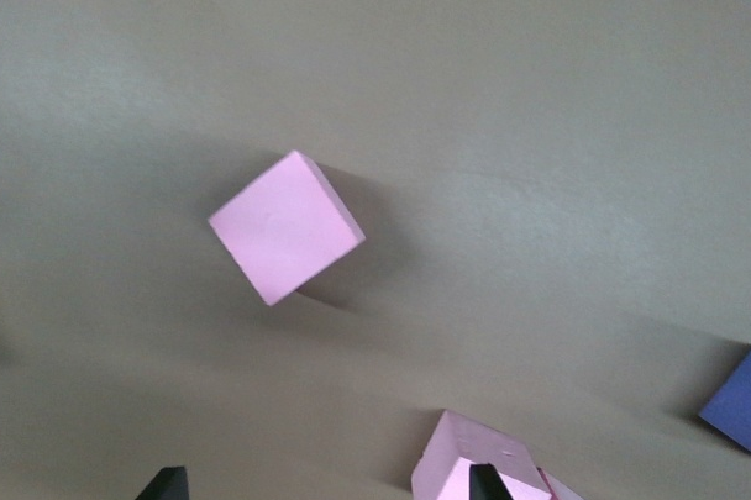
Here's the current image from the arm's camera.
sideways offset of the pink block at (288, 225) from fingertips = 1.1 in to the left.
sideways alignment to the purple block at (730, 410) = 9.7 in to the right.
the pink block at (288, 225) ahead of fingertips along the gripper's pointing direction = 4.2 in.
fingertip plane to the purple block at (730, 410) = 5.2 in.
